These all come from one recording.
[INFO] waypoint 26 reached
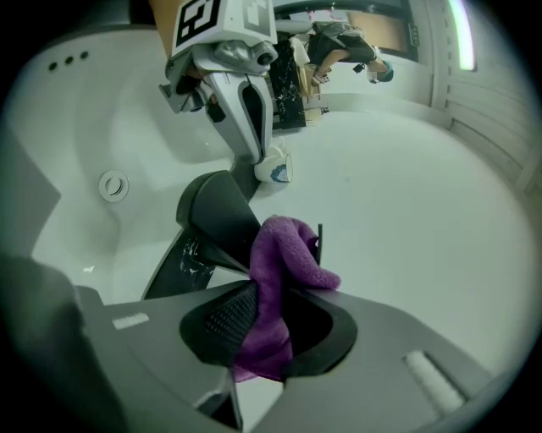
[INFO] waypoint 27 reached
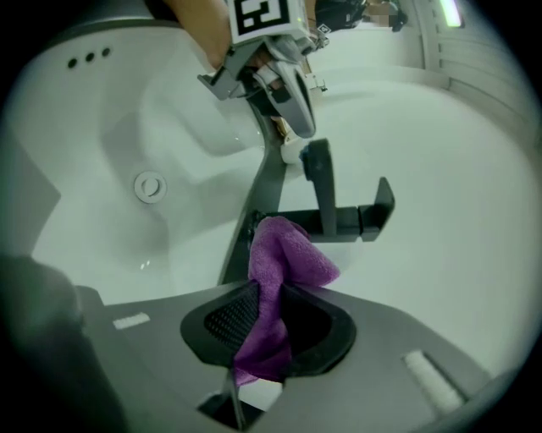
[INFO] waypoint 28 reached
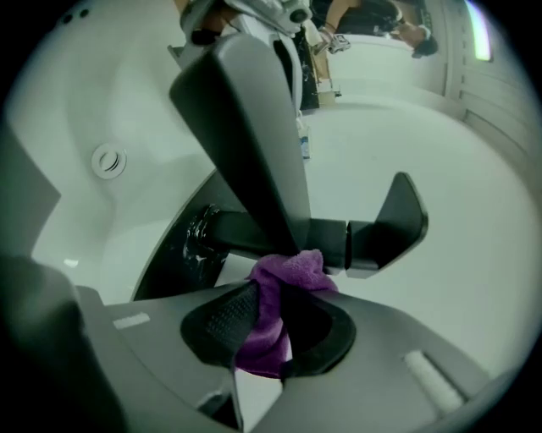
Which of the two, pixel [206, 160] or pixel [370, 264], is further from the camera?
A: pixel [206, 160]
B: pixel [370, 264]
A
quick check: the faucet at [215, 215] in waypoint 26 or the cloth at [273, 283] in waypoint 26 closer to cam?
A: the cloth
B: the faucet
B
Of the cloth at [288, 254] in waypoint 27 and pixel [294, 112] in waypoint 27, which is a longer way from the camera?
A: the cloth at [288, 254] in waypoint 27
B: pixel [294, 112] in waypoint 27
B
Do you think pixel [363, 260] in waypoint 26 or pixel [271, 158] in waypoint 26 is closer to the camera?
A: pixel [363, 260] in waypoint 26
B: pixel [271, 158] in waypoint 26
A
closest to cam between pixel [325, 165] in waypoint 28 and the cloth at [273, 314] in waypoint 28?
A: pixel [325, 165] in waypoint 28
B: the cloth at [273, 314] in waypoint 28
B
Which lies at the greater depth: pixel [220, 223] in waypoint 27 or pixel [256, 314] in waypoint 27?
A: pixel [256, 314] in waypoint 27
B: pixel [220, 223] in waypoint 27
B
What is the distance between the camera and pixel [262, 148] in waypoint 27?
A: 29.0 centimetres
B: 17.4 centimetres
A
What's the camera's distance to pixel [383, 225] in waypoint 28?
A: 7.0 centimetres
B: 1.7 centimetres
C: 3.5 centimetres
A
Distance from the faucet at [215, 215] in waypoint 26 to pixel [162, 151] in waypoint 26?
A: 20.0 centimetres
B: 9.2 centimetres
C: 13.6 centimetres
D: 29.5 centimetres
D
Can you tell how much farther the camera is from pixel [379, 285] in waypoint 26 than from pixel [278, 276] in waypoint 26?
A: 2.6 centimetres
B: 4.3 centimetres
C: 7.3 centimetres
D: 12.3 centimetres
B
